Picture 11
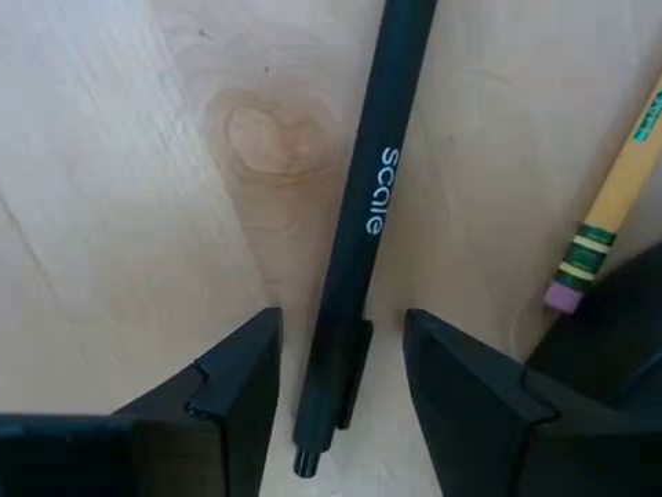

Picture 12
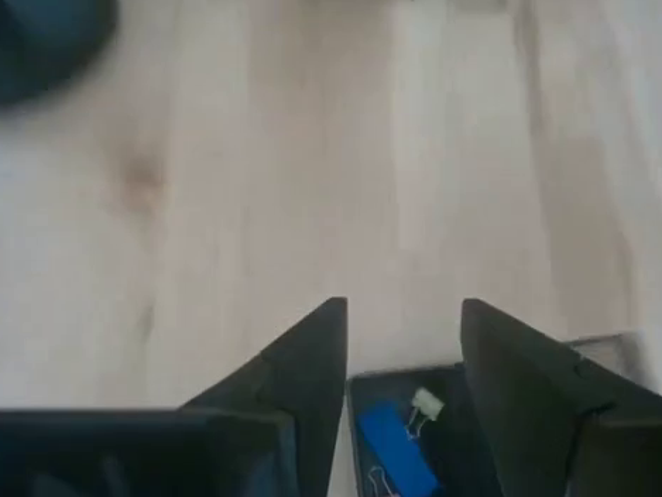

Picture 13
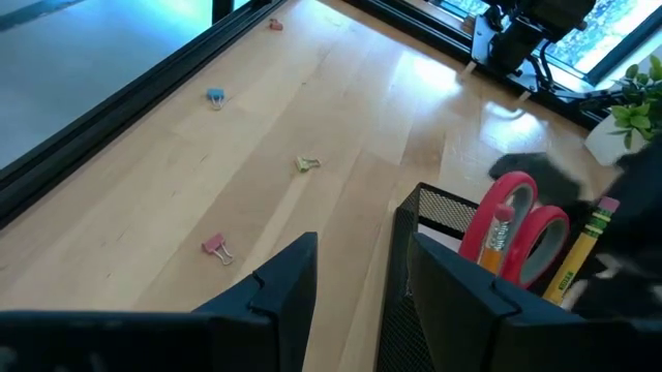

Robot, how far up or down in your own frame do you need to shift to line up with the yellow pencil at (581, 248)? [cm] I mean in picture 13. down: 3.8
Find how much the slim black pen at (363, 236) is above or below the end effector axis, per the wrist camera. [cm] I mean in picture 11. up: 2.7
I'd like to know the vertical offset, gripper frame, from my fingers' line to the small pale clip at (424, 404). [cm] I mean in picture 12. down: 10.3
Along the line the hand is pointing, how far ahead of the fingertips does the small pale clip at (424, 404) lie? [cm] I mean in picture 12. 9.9
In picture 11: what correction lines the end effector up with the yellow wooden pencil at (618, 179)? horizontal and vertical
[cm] right: 6.0 / up: 3.8
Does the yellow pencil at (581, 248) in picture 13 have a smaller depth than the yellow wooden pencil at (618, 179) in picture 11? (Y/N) N
